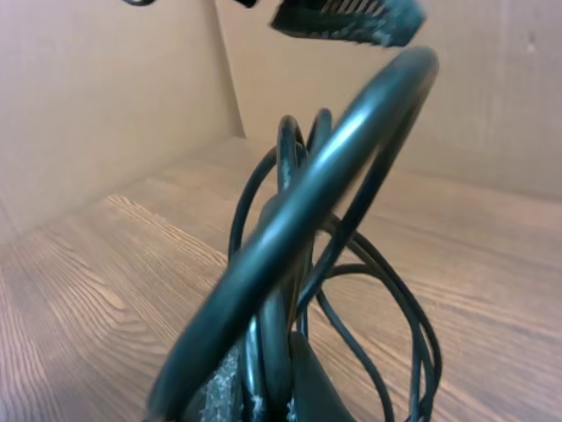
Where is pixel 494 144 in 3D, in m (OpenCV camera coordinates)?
(0.335, -0.105, 0.619)

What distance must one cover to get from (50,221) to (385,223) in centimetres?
73.8

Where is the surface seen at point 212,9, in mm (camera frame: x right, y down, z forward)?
(-174, -515, 999)

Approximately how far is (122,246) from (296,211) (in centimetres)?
72.6

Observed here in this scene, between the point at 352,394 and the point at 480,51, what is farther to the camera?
the point at 480,51

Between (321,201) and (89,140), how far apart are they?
96.8cm

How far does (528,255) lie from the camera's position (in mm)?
497

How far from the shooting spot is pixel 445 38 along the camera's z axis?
0.600 metres

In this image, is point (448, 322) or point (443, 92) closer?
point (448, 322)

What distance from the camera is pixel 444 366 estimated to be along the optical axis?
0.387 meters

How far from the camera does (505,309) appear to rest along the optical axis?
1.415 ft

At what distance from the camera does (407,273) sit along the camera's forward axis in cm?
51.2

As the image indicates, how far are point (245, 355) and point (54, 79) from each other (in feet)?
3.045

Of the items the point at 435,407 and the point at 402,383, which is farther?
the point at 402,383

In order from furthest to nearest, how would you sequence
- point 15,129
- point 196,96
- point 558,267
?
point 196,96, point 15,129, point 558,267

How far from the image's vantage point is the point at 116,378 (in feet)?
1.495

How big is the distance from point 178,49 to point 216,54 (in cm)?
11.0

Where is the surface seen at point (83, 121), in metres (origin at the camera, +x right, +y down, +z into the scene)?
(-0.445, -0.202, 0.883)

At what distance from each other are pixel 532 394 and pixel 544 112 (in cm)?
39.0

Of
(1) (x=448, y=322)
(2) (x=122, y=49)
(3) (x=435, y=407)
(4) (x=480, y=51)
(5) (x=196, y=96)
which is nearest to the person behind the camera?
(3) (x=435, y=407)

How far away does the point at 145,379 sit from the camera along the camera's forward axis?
1.463 feet

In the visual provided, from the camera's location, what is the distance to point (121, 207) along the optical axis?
880 millimetres

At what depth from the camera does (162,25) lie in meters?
0.940
